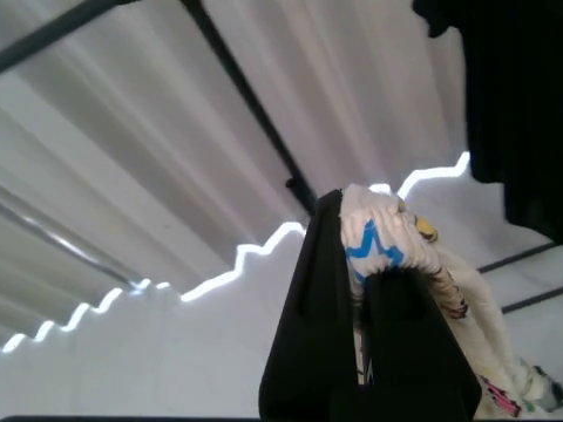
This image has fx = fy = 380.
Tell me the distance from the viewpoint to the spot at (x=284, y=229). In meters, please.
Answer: I'd estimate 1.608 meters.
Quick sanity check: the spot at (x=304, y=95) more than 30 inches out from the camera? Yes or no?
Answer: yes
